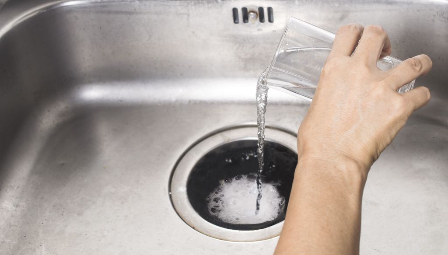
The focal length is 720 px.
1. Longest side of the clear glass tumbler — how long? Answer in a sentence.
The span of the clear glass tumbler along its longest direction is 9.9 centimeters.
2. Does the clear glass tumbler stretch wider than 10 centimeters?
No
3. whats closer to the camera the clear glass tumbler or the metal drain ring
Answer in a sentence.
Of the metal drain ring and the clear glass tumbler, the one nearer the lens is the clear glass tumbler.
